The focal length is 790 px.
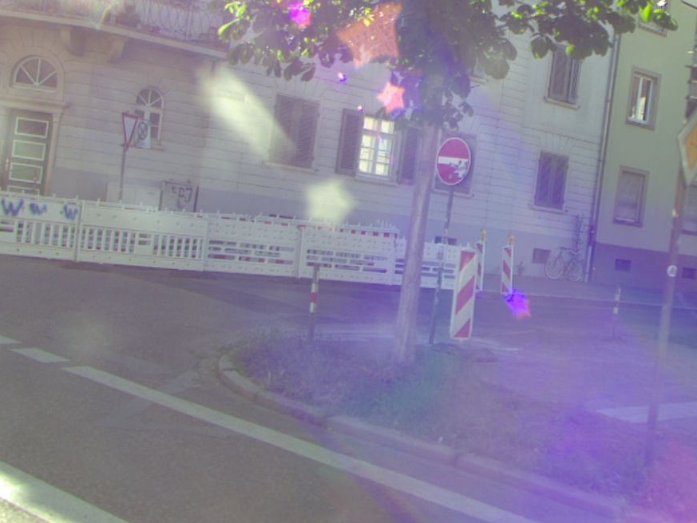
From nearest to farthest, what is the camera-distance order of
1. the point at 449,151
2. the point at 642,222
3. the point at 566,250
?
the point at 449,151
the point at 566,250
the point at 642,222

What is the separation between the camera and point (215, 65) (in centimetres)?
1925

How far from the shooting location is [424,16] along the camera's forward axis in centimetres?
554

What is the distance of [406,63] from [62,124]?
1359cm

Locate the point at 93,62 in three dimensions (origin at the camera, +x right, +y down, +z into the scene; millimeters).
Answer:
(-5714, -4348, 18200)

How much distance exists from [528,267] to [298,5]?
19868 millimetres

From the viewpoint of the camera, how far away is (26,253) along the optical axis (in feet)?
43.7

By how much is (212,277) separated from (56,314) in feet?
18.2

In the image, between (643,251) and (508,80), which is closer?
(508,80)

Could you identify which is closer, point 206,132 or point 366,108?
point 206,132

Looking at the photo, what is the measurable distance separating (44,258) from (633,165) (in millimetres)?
19847

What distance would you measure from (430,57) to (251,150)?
14342 millimetres

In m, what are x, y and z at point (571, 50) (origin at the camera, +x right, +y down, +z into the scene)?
(1.98, -1.80, 6.76)

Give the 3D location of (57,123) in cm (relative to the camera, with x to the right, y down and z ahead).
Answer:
(-653, -302, 1833)

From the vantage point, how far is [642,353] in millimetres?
11146

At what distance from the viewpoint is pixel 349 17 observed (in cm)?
703

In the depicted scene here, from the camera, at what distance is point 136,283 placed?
12448mm

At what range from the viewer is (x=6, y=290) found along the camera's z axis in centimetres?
1018

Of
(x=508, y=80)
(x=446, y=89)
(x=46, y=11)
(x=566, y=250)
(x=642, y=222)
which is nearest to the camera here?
(x=446, y=89)

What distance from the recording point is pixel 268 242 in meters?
15.3

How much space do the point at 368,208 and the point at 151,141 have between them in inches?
268

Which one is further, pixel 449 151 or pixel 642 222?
pixel 642 222

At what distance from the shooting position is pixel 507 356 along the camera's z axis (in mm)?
9873
